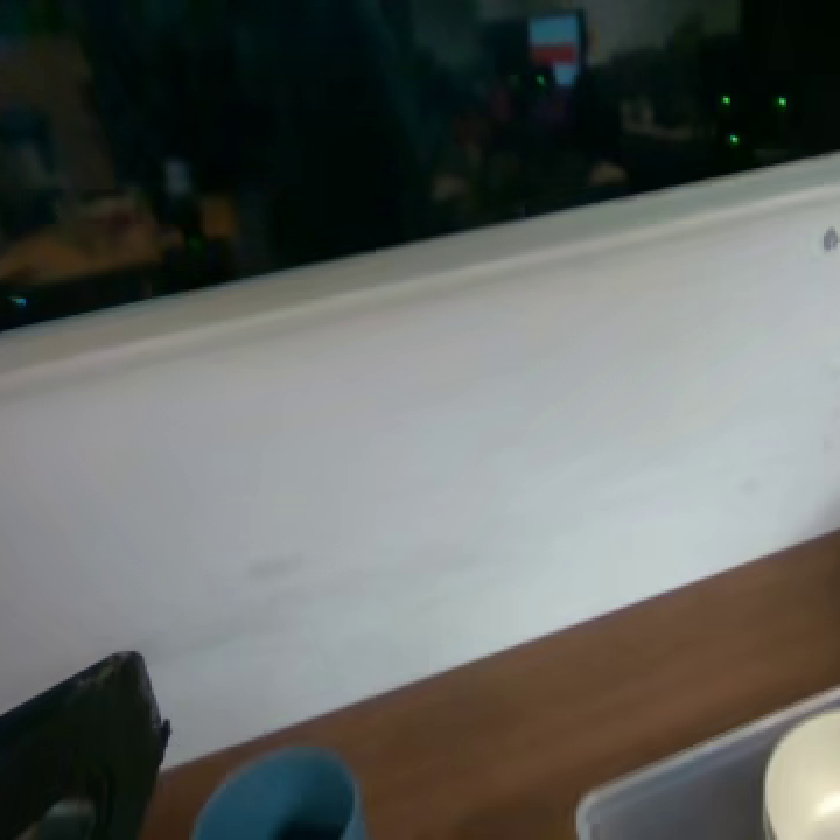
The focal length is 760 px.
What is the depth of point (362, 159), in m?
0.524
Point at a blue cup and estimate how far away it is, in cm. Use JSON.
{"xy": [288, 796], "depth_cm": 44.9}
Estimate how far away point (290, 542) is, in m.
0.608
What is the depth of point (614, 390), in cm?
65.0
